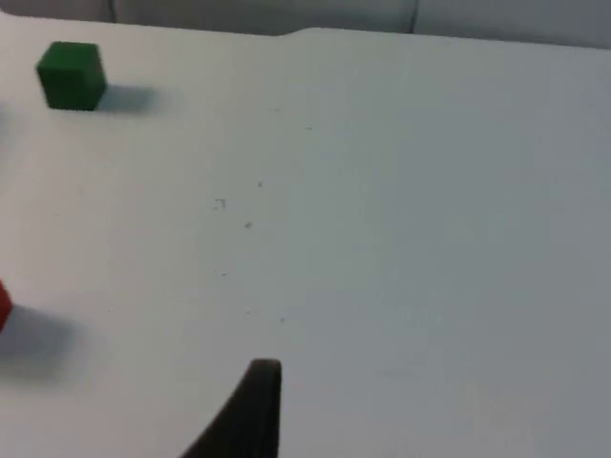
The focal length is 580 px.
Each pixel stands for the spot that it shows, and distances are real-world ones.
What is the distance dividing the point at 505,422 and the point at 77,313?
12.86 inches

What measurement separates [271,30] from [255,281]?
457mm

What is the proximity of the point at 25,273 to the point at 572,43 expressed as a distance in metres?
0.71

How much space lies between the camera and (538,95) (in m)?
0.66

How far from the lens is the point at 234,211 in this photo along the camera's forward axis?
532mm

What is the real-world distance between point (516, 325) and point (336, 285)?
0.14m

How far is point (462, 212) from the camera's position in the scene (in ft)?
1.77

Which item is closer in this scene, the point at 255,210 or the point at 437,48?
the point at 255,210

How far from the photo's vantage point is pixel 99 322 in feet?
1.48

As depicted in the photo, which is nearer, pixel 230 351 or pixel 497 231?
pixel 230 351

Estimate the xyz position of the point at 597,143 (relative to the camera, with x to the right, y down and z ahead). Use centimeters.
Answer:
(30.3, -10.6, 61.0)

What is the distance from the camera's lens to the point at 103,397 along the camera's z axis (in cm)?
41.1

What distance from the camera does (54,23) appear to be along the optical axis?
0.73 metres

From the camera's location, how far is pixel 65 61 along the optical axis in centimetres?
59.2

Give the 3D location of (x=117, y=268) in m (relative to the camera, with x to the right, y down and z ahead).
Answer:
(-0.155, 0.019, 0.485)

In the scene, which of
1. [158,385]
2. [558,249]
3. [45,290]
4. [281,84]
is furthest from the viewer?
[281,84]

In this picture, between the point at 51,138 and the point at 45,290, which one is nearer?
the point at 45,290

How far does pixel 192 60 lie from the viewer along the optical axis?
690mm

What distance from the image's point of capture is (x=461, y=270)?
0.49 m

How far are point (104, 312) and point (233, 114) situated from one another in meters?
0.27

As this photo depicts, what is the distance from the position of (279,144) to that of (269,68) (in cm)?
13.8

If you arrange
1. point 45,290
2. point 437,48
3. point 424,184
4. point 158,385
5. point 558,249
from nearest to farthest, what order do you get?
point 158,385, point 45,290, point 558,249, point 424,184, point 437,48

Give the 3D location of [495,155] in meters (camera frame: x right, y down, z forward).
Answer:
(0.193, -0.092, 0.594)
